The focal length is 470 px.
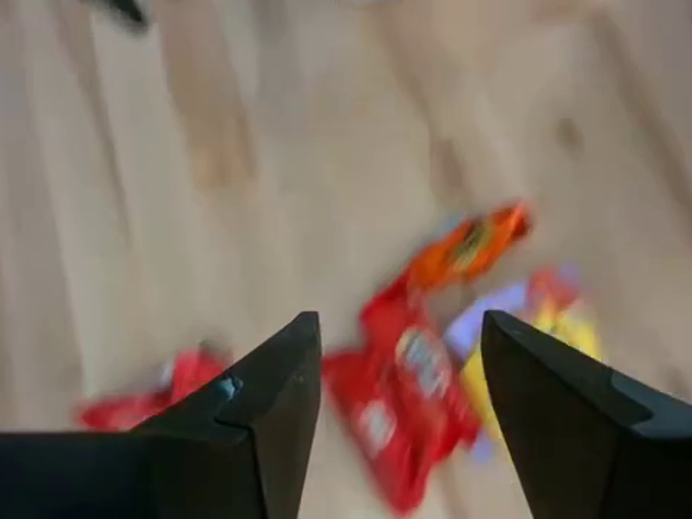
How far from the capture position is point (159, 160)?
0.29m

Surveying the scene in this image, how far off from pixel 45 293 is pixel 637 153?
0.35 metres

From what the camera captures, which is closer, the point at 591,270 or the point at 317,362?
the point at 317,362

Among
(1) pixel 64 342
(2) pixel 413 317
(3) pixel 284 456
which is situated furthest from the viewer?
(1) pixel 64 342

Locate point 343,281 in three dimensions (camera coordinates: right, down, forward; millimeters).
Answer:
(-1, 12, 260)

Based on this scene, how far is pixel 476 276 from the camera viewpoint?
0.24 meters

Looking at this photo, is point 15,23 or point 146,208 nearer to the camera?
point 146,208

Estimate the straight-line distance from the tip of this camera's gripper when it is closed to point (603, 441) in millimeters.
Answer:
49

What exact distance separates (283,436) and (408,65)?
0.827ft

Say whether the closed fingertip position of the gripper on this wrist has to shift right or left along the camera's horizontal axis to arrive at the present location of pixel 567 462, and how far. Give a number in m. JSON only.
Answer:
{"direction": "right", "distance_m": 0.020}

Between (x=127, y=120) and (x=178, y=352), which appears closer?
(x=178, y=352)

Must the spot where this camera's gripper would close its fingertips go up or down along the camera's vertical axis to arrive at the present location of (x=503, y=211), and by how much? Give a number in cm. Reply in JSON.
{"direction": "up", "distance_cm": 4.3}

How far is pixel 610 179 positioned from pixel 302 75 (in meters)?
0.19

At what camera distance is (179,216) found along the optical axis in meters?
0.28

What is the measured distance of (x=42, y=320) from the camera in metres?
0.29

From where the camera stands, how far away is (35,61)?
324 millimetres

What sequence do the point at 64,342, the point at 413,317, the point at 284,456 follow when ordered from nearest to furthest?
the point at 284,456, the point at 413,317, the point at 64,342

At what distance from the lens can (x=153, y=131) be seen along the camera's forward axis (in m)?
0.30

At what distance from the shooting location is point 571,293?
22.6 centimetres

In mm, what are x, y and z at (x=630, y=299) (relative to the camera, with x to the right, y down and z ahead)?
(145, 20, 231)

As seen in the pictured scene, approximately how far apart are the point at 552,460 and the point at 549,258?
7.17 inches

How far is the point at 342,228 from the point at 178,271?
0.10 m

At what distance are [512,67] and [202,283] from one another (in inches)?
8.53

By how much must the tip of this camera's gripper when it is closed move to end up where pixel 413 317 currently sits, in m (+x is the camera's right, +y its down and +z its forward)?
(0.018, 0.011, 0.127)

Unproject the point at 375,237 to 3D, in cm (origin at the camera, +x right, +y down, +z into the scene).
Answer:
(1.7, -1.2, 26.1)

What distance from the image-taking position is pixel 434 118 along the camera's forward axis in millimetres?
266

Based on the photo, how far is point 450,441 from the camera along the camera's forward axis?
0.22m
